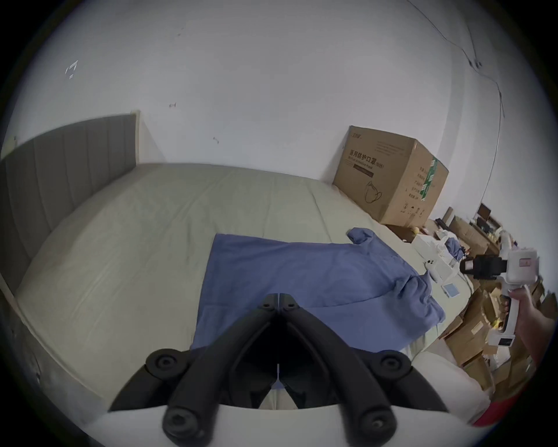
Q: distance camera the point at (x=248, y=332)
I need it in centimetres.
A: 6.6
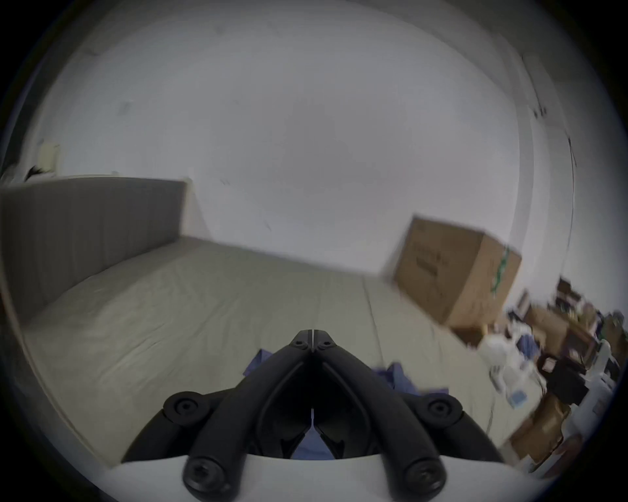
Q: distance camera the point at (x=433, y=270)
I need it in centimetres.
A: 85.8
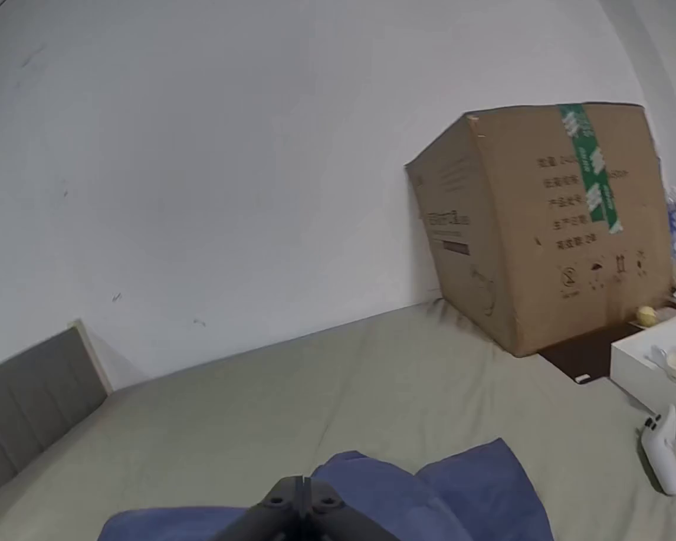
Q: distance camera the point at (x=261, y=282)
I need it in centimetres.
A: 123.2
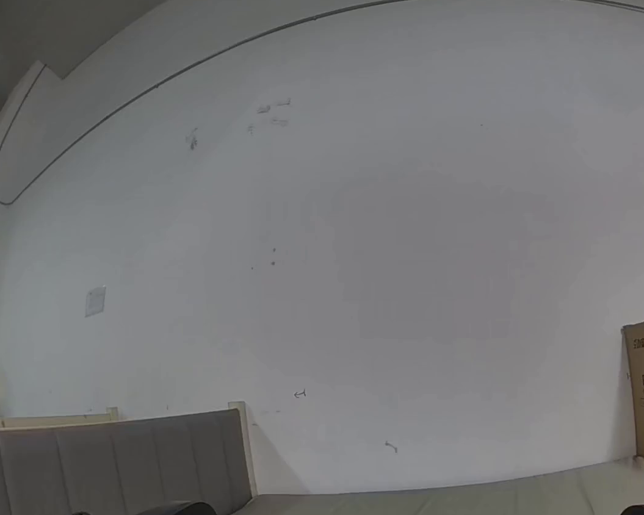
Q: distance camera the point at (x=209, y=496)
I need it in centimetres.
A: 93.2
